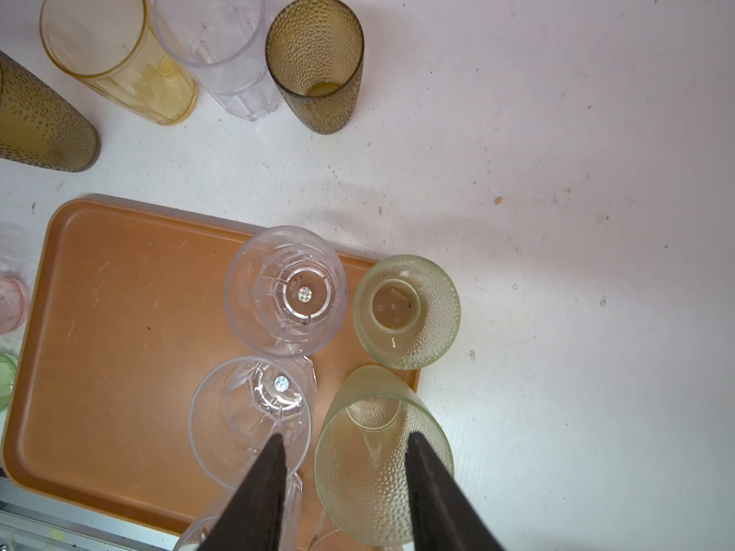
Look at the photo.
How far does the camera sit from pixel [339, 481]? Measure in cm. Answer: It's about 18.6 centimetres away.
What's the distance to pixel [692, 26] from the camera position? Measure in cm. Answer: Around 31.0 centimetres.
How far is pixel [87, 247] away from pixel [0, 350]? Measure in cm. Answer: They're about 13.9 centimetres apart.
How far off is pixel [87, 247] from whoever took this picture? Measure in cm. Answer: I'd say 28.8 centimetres.
